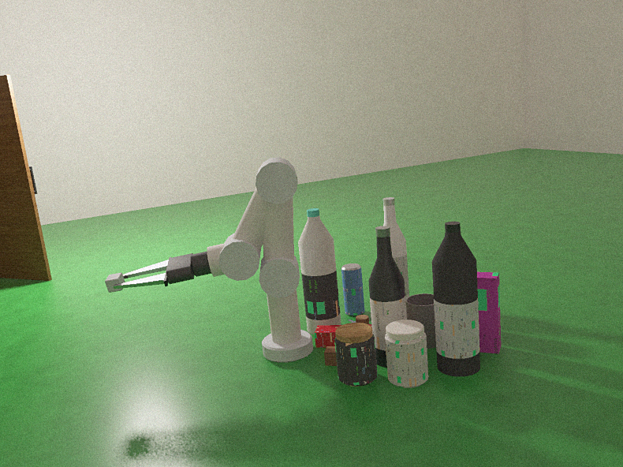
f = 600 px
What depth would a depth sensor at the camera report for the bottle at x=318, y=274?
1.5 m
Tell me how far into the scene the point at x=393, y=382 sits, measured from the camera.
1.2 m
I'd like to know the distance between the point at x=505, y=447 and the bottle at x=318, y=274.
0.6 m
